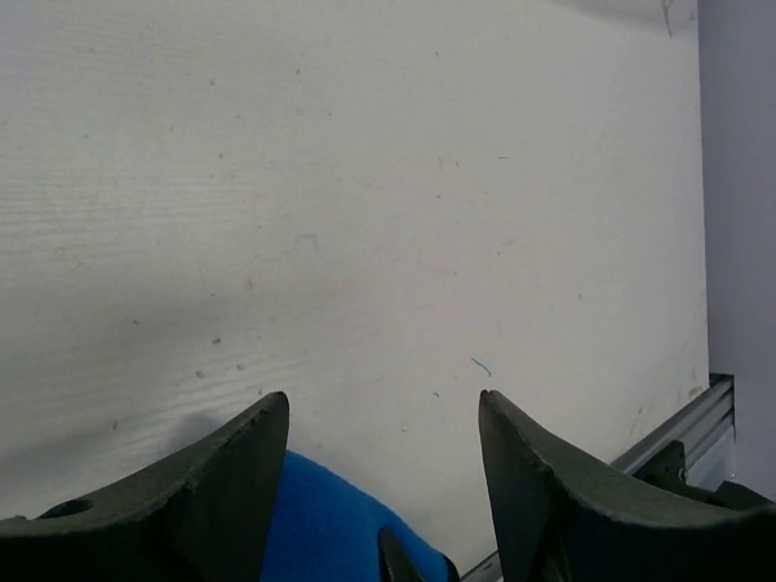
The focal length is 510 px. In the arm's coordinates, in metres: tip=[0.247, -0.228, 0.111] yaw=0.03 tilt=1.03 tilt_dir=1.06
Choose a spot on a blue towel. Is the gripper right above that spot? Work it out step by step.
Blue towel: at (322, 545)
Where the gripper would land: (242, 364)
Error right in the picture ≈ 0.019 m
Error up in the picture ≈ -0.075 m
Picture right, in the arm's axes = (cos(yaw), sin(yaw)) = (cos(0.03), sin(0.03)) = (1.000, 0.030)
Picture up, in the arm's axes = (-sin(yaw), cos(yaw)) = (-0.030, 1.000)
Move = error right · picture right + error up · picture up = 0.019 · (1.000, 0.030) + (-0.075) · (-0.030, 1.000) = (0.021, -0.074) m
New position = tip + move = (0.247, -0.228) + (0.021, -0.074) = (0.268, -0.302) m
Distance to move = √(0.021² + (-0.074)²) = 0.077 m
Lined up (within 0.02 m)? 0.077 ≥ 0.02, so no
